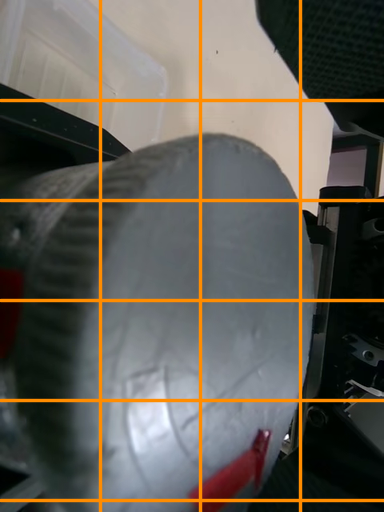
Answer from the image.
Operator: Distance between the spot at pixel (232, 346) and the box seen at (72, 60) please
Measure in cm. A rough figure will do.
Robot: 23
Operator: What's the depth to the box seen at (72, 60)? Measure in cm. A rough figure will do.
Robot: 21
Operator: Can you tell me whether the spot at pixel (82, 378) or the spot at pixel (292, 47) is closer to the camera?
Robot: spot at pixel (82, 378)
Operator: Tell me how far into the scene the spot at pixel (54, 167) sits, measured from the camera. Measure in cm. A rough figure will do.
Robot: 6
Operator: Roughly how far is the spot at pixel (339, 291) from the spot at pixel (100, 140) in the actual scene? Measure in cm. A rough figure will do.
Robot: 9
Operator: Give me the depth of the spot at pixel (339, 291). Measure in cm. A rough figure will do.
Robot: 10
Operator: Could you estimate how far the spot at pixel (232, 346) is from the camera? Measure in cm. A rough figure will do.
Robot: 6
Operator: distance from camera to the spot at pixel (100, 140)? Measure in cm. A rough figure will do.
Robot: 7
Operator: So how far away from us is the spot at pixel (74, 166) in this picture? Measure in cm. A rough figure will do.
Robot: 6
